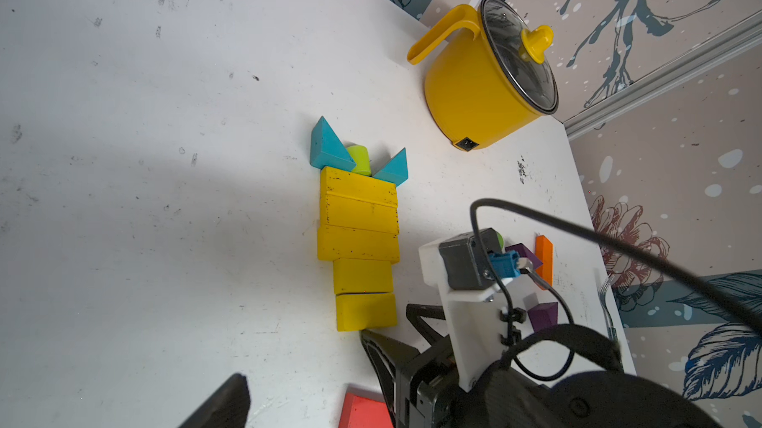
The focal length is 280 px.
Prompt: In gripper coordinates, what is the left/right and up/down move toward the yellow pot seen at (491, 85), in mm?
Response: In the gripper frame, pointing the fingers straight at the yellow pot seen at (491, 85) calls for a shift of 157 mm to the right and 74 mm up.

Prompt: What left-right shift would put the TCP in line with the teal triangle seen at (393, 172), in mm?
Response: The TCP must translate sideways to align with the teal triangle seen at (393, 172), by 28 mm to the right.

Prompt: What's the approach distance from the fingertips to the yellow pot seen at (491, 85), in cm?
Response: The approach depth from the fingertips to the yellow pot seen at (491, 85) is about 33.5 cm.

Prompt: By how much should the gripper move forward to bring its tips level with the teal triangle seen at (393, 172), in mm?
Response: Only counting the approach direction, the teal triangle seen at (393, 172) is forward of the fingertip plane by 246 mm.

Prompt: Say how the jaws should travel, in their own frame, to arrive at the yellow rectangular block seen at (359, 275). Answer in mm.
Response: The fingertips will meet the yellow rectangular block seen at (359, 275) after a gripper-frame move of 8 mm to the left, 76 mm down and 161 mm forward.

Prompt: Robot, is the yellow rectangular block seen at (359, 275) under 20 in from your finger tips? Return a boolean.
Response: True

